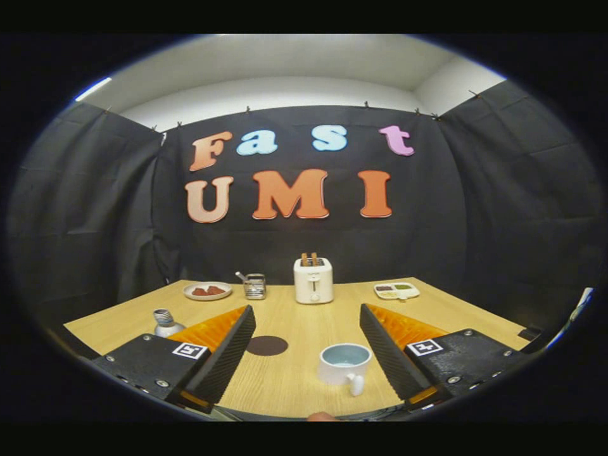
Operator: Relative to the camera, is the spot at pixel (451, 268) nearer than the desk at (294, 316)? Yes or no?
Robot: No
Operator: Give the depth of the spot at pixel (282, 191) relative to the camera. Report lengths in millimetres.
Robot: 897 millimetres
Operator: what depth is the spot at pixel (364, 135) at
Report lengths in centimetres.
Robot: 90.9 centimetres
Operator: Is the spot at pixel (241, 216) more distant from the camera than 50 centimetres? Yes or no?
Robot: Yes
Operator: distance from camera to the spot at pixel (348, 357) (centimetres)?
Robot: 28.6 centimetres
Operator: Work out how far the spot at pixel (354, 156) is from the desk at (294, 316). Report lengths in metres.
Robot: 0.807 metres
